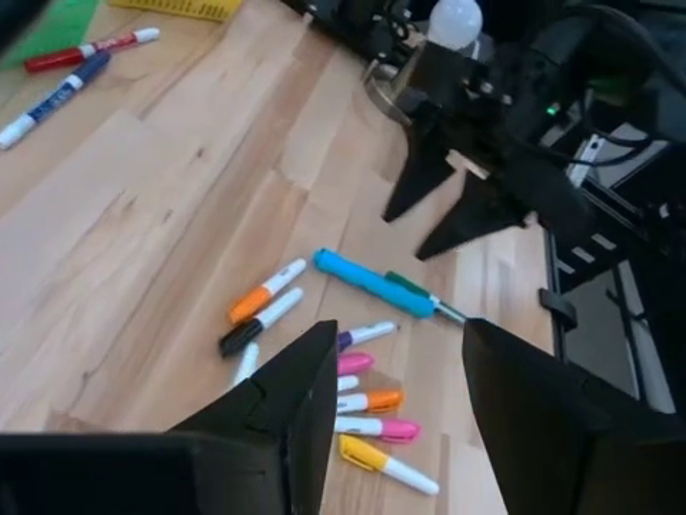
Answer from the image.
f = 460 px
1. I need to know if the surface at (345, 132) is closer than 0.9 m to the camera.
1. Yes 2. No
1. Yes
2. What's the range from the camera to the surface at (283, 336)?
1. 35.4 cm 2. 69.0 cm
1. 35.4 cm
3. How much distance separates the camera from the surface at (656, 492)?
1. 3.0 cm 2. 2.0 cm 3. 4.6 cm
3. 4.6 cm
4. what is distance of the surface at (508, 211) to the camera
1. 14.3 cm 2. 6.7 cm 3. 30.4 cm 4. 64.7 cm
3. 30.4 cm
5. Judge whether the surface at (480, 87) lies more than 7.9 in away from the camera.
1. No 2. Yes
2. Yes
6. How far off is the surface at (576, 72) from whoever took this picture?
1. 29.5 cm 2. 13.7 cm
1. 29.5 cm
